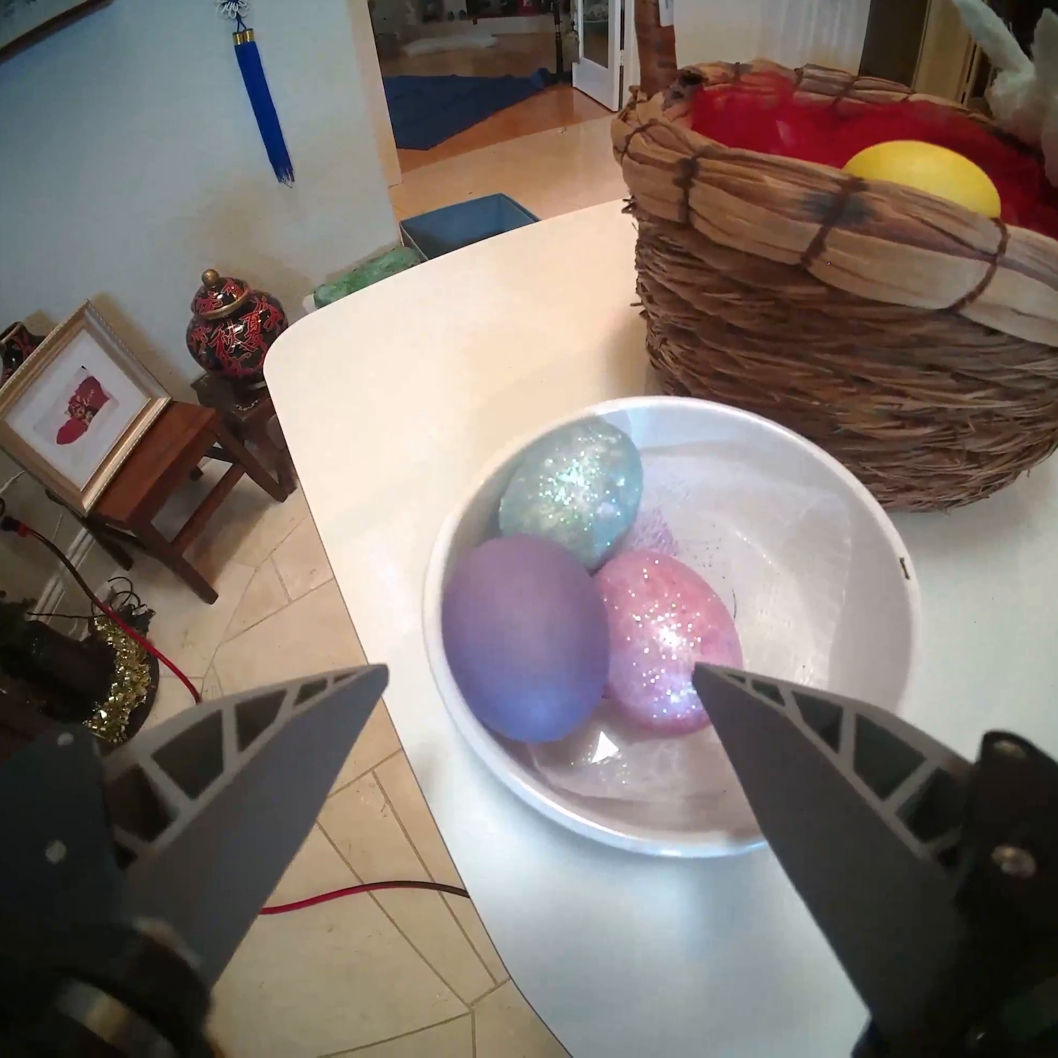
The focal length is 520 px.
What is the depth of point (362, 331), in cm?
30.4
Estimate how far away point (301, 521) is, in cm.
119.9
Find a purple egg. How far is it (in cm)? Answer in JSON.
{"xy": [523, 642], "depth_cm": 11.2}
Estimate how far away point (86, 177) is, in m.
0.760
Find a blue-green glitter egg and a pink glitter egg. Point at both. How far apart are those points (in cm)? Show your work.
Blue-green glitter egg: at (571, 494), depth ≈ 14.9 cm
Pink glitter egg: at (663, 626), depth ≈ 13.0 cm
Offset across the image ≈ 4.1 cm
Depth offset = 14.9 - 13.0 = 1.9 cm
Straight-line distance = √(offset across the image² + depth offset²) = √(4.1² + 1.9²) = 4.5 cm
